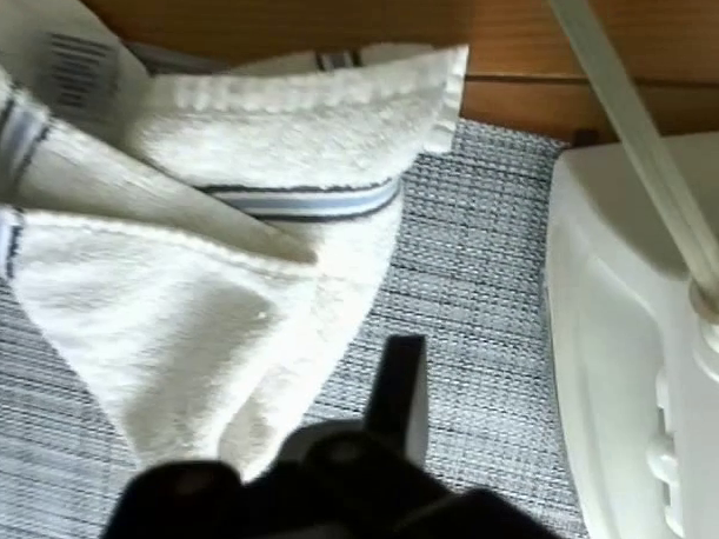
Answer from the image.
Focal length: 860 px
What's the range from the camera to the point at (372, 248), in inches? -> Roughly 12.5 inches from the viewpoint.
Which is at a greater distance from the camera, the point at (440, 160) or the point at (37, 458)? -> The point at (37, 458) is further.
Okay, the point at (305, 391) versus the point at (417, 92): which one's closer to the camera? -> Looks like the point at (417, 92).
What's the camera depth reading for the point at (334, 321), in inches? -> Approximately 13.3 inches.
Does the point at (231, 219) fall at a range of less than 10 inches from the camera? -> No.
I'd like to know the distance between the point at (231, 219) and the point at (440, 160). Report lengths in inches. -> Close to 3.2 inches.
